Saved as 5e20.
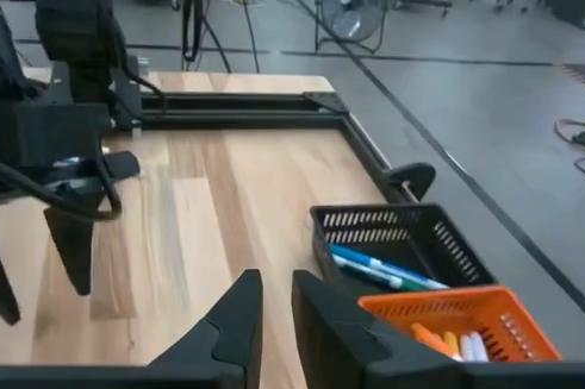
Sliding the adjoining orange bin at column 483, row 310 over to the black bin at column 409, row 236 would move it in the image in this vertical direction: up.
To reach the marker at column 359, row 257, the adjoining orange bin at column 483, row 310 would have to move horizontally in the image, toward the left.
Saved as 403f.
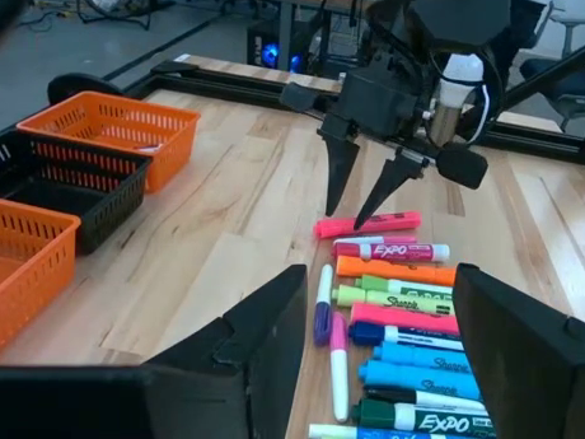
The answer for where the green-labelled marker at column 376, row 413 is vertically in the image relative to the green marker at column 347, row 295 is down.
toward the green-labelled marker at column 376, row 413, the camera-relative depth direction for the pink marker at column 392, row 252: closer
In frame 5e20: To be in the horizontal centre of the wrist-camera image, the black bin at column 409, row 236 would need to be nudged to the left.
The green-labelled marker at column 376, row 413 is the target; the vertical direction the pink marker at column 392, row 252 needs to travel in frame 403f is down.
